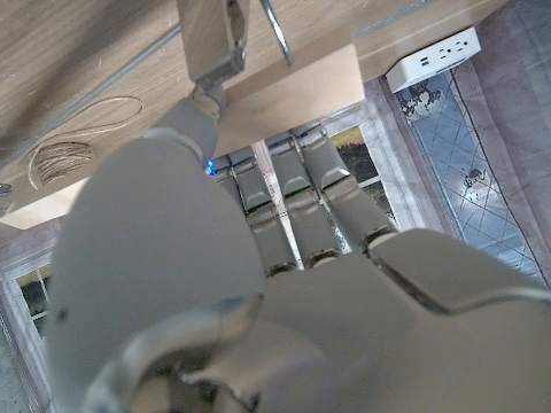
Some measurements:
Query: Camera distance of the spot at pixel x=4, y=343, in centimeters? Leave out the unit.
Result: 69.6
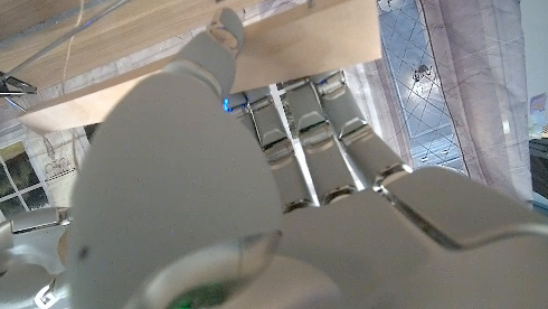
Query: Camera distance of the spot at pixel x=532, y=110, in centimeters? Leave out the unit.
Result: 140.2
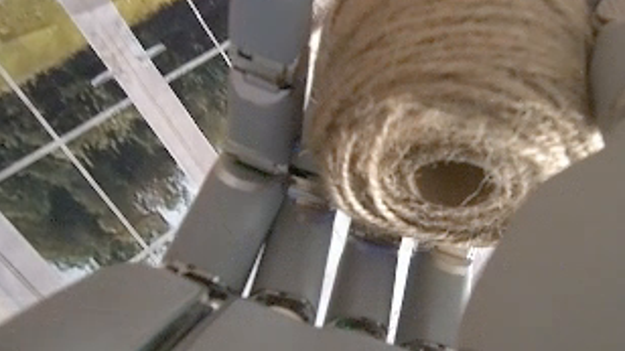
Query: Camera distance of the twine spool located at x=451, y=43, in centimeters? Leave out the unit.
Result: 7.8
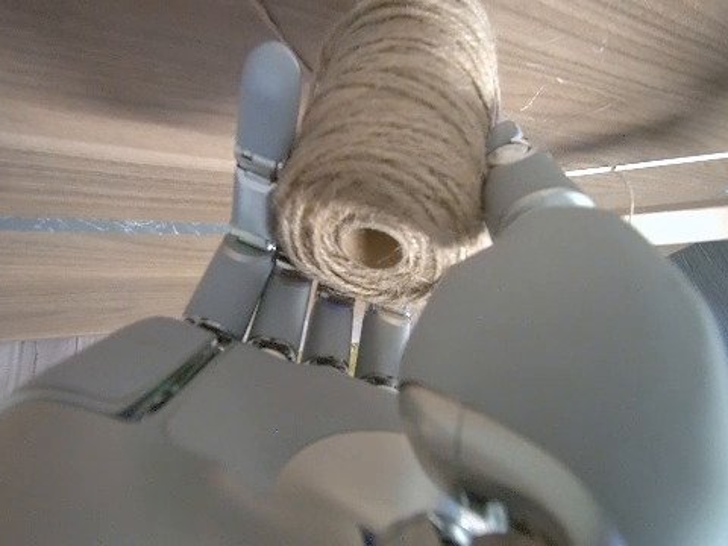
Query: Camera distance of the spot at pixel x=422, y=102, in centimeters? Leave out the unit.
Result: 8.6
